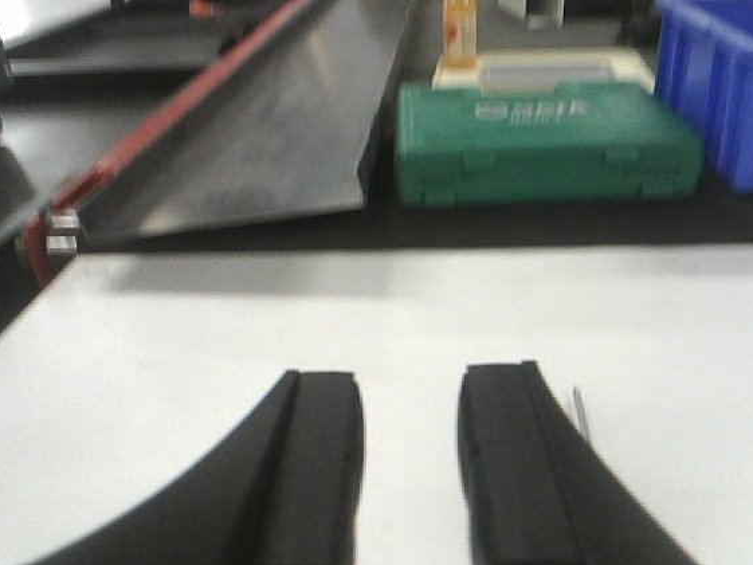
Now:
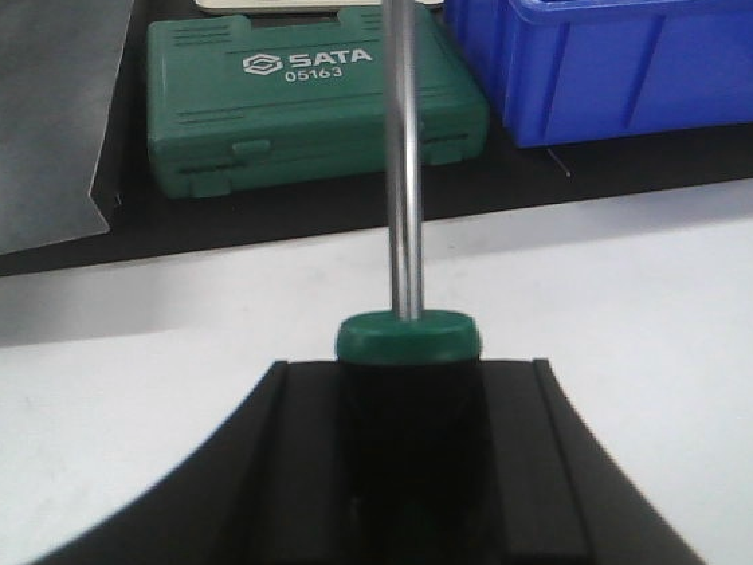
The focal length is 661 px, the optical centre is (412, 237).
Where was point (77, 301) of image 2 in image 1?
[323, 273]
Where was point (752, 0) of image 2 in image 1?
out of view
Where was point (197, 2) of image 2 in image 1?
[434, 86]
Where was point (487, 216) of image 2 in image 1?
[699, 249]
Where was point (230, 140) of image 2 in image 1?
[463, 153]
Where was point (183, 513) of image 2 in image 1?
on the gripper
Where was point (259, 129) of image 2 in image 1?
[489, 146]
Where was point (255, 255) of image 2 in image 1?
[472, 258]
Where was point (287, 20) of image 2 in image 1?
hidden
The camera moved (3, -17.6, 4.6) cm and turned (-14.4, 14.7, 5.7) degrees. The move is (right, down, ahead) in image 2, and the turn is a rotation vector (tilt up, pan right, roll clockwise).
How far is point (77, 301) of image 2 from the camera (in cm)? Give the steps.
Match in image 1: (323, 273)
Lens distortion: small
Corrected for the turn = (323, 273) rotated by (14.4, -14.7, -5.7) degrees = (132, 120)
Disparity in y = 120 - 301 = -181 px
Pixels from centre = 120 - 237 = -117 px
Depth = (focal length × move down - pixels from centre × move ahead) / disparity = (661 × (-17.6) - (-117) × 4.6) / (-181) = (-11633.6 - (-538.2)) / (-181) = -11095.4 / (-181) = 61.3 cm
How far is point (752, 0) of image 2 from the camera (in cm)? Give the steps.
Match in image 1: out of view, so can't triangulate
Depth by eye ≈ 65.6 cm
